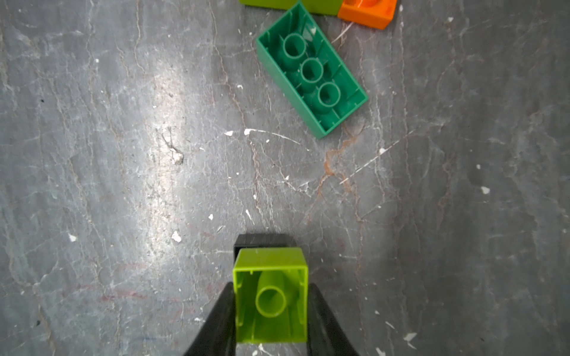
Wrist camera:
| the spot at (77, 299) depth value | 14 centimetres. |
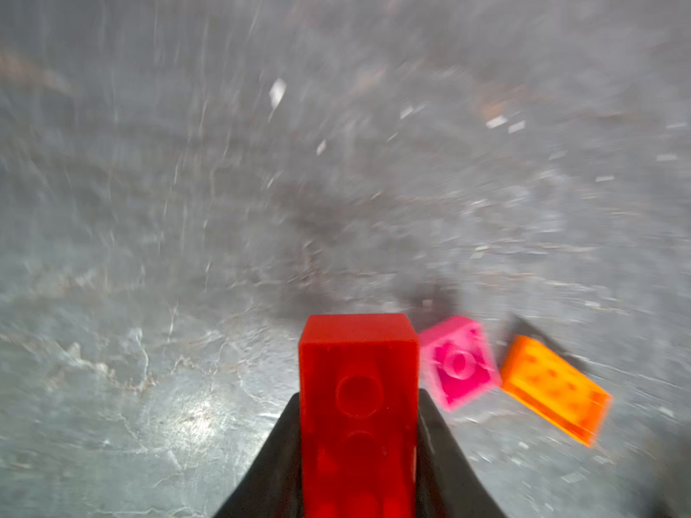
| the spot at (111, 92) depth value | 14 centimetres. |
